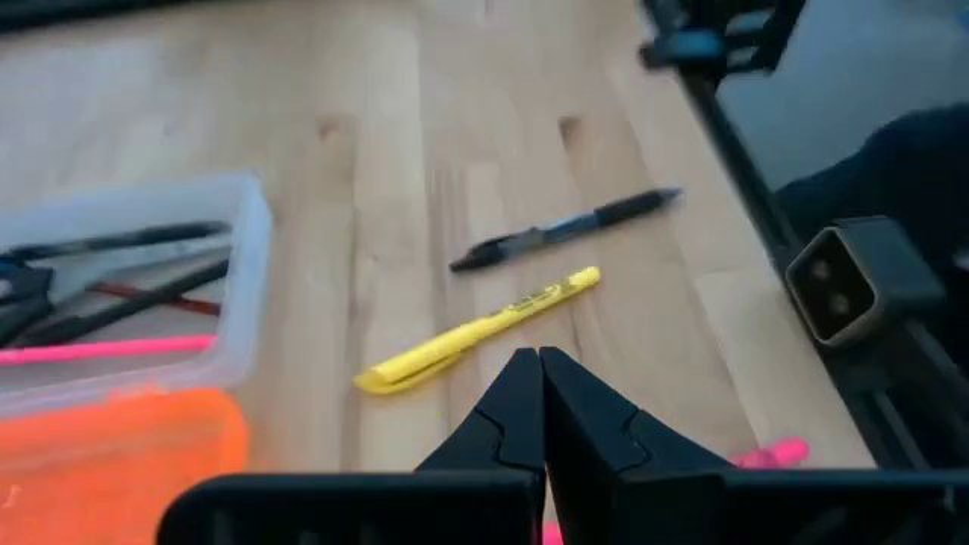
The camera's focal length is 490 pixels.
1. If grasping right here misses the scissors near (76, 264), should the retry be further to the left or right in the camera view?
left
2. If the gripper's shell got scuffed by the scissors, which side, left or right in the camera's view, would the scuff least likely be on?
right
